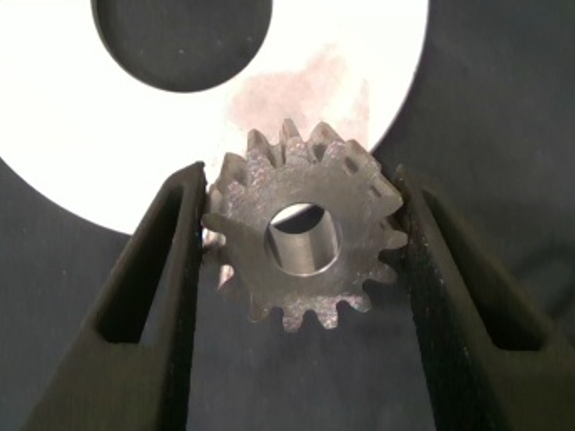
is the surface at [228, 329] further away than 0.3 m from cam No.
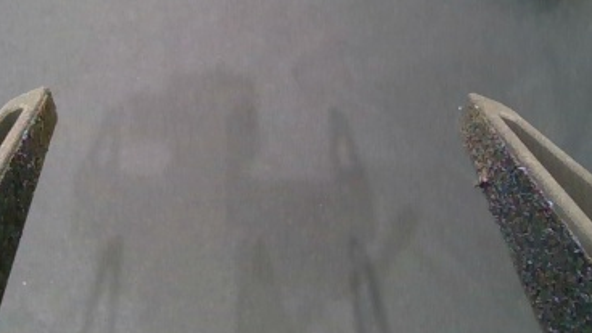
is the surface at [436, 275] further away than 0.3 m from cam No.
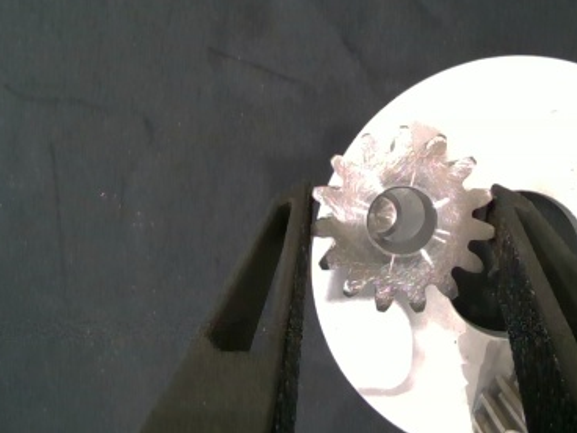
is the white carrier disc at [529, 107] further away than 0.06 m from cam Yes.
